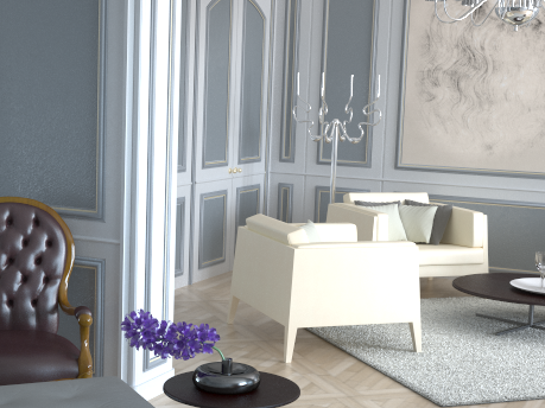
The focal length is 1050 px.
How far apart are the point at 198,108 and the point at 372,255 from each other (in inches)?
81.7

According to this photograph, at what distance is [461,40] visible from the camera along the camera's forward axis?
7.20 m

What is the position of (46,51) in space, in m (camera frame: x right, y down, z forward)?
(-0.90, -0.61, 4.20)

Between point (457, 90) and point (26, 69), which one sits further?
point (457, 90)

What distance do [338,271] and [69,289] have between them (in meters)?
1.38

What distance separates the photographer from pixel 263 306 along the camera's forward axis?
5264mm

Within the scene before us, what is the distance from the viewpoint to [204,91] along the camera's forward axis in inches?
267

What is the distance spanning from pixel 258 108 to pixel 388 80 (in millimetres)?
946

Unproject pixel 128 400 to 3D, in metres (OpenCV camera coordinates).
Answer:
(-0.42, 0.58, 3.06)

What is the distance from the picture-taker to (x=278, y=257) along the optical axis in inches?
201

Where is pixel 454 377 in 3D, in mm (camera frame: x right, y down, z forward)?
(824, 790, 4788)

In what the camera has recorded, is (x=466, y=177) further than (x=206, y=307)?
Yes

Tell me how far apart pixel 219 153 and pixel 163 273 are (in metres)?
2.78

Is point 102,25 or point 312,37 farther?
point 312,37

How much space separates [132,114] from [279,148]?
12.3 ft

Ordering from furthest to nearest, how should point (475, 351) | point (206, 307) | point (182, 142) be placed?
point (182, 142) > point (206, 307) > point (475, 351)

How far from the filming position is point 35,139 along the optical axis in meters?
4.26

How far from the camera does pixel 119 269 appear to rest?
4.16 meters

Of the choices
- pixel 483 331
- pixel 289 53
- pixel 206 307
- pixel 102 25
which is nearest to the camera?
pixel 102 25

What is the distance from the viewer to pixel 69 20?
4.15m

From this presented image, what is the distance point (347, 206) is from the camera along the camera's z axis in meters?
6.72

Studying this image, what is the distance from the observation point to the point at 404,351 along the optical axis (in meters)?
5.22

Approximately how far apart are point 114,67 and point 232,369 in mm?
1476
